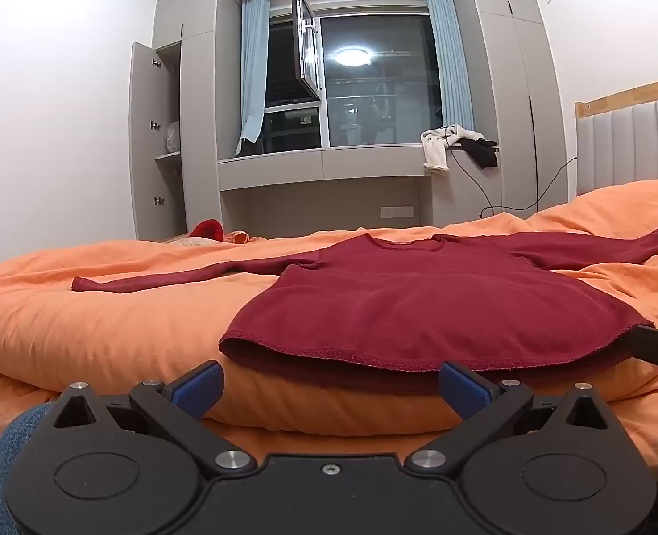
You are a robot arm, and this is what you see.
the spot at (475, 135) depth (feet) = 6
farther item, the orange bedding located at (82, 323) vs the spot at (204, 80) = spot at (204, 80)
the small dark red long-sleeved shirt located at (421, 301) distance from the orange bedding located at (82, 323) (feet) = 1
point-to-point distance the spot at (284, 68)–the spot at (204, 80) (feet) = 3
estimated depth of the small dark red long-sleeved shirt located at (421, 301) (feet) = 1
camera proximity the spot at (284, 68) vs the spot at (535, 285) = spot at (535, 285)
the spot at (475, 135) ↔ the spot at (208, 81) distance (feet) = 6
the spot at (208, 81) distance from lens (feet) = 6
